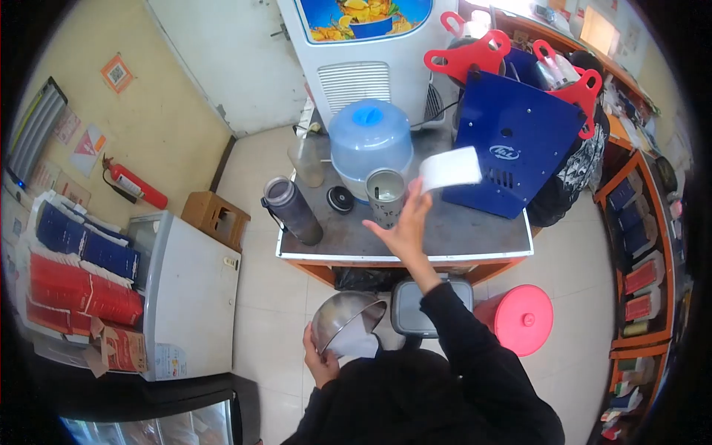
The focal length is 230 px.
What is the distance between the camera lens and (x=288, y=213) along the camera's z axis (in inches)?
19.69

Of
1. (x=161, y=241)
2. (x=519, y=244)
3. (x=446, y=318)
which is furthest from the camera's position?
(x=161, y=241)

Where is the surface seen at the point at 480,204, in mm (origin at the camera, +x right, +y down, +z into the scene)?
(379, -47, 596)

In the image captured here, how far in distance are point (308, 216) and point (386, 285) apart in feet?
2.570

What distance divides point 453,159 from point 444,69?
0.560 feet

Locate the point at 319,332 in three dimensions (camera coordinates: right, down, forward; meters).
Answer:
(-0.062, 0.218, 0.407)

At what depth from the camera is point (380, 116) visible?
500 mm

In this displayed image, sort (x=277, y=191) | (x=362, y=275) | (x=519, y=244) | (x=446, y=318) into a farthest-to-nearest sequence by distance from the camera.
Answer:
(x=362, y=275) → (x=519, y=244) → (x=277, y=191) → (x=446, y=318)

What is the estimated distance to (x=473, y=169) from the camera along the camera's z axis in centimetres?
36.5

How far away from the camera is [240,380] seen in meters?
1.182

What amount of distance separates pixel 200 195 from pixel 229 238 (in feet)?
1.292

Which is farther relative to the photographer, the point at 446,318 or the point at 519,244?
the point at 519,244

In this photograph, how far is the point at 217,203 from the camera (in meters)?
1.353

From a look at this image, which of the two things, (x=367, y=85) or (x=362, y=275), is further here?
(x=362, y=275)

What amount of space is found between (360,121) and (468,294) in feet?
2.638

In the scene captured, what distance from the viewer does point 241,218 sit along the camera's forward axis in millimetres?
1659

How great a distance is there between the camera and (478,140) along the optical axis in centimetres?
40.1

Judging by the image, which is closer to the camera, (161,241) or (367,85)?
(367,85)

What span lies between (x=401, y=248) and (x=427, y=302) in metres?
0.121

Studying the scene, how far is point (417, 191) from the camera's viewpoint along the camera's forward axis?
41.7 cm

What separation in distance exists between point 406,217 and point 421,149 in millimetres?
430

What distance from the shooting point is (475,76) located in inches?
11.02

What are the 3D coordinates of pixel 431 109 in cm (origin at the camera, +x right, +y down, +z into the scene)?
(29.7, -41.2, 74.3)
